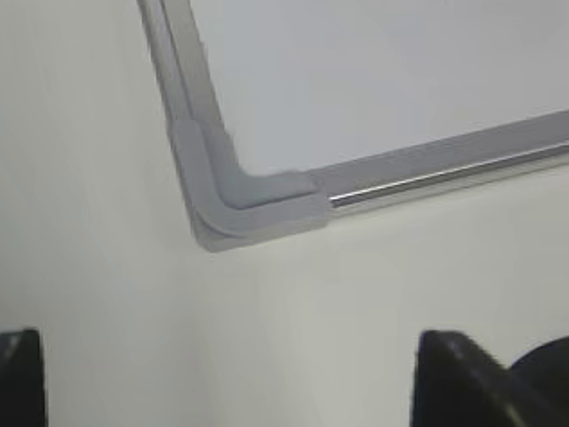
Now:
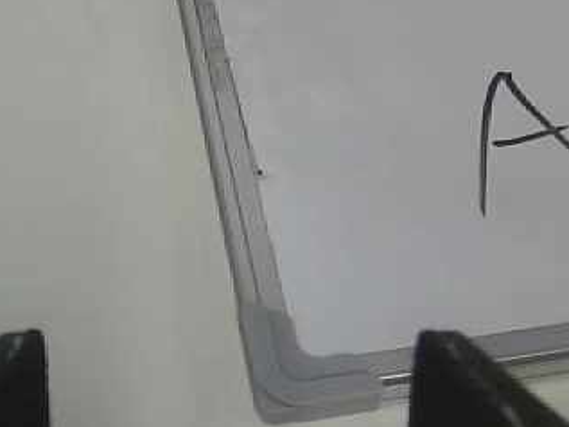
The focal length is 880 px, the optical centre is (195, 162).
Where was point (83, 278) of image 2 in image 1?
out of view
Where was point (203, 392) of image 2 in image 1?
[134, 223]
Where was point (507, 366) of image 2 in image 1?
[466, 173]
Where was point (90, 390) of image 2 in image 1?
[5, 229]
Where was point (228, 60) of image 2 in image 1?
out of view
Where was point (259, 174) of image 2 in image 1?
out of view
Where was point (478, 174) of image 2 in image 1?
out of view
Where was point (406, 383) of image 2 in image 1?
[358, 200]
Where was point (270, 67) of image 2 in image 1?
out of view
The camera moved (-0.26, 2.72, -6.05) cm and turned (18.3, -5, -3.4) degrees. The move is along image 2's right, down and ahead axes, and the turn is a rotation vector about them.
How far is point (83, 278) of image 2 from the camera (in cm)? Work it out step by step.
Same point in image 1: out of view, so can't triangulate
Depth by eye ≈ 38.7 cm
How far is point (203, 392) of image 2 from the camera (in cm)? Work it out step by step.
Same point in image 1: (134, 223)
Lens distortion: small
With the camera's turn undone = (134, 223) rotated by (-18.3, 5, 3.4) degrees = (197, 520)
Disparity in y = 520 - 392 = 128 px
Pixels from centre = 520 - 162 = 358 px
Depth = (focal length × move down - pixels from centre × move ahead) / disparity = (880 × 2.72 - 358 × (-6.05)) / 128 = (2393.6 - (-2165.9)) / 128 = 4559.5 / 128 = 35.6 cm
